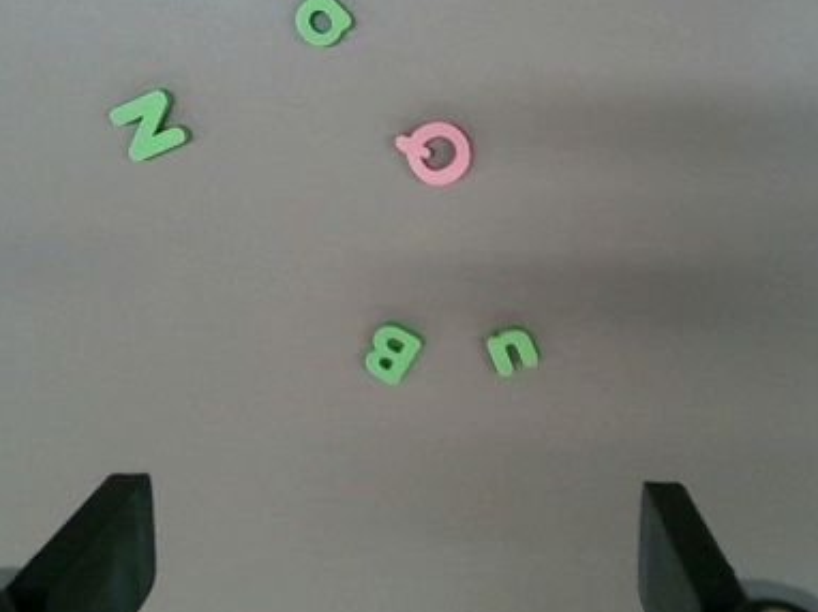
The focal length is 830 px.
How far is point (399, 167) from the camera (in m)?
0.438
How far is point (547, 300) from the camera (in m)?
0.456
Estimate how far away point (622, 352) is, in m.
0.463
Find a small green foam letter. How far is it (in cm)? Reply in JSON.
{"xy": [146, 112], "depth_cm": 42.4}
